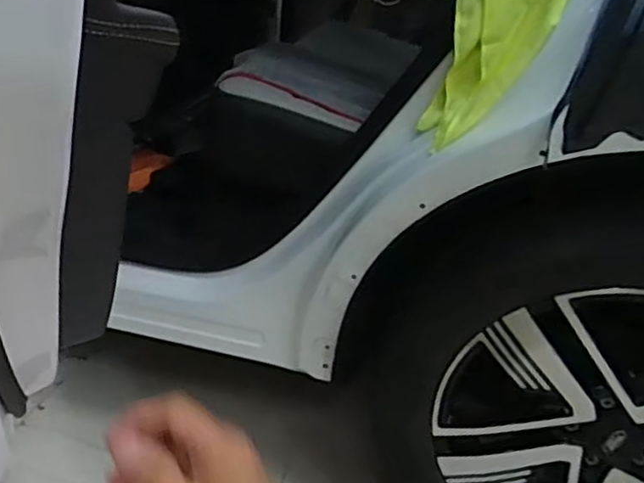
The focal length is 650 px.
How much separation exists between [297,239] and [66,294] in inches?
22.34

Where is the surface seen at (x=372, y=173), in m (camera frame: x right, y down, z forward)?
(0.078, -0.111, 1.085)

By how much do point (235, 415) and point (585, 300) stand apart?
2.722 ft

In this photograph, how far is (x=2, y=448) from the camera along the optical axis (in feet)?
2.297

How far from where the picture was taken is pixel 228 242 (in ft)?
4.123

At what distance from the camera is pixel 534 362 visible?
106.1 centimetres

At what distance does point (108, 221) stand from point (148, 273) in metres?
0.646

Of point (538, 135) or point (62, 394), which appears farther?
point (62, 394)

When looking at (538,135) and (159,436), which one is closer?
(159,436)

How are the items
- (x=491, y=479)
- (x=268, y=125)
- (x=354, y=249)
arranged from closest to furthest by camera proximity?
(x=354, y=249) < (x=491, y=479) < (x=268, y=125)

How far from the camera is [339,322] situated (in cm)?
111.8

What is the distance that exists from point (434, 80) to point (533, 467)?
633mm

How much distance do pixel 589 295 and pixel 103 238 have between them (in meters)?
0.707

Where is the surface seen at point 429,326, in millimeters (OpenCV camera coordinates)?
(162, 131, 1066)

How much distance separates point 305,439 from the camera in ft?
4.830

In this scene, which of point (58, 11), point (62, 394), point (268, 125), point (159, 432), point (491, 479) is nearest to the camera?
point (58, 11)

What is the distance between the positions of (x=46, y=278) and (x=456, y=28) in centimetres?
69.9

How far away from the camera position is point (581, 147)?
34.94 inches

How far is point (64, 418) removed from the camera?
4.870 feet

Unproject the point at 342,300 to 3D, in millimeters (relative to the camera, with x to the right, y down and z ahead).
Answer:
(29, 96, 1081)

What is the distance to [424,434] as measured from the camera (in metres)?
1.133

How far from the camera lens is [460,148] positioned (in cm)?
93.8

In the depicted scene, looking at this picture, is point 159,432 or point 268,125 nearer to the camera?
point 159,432
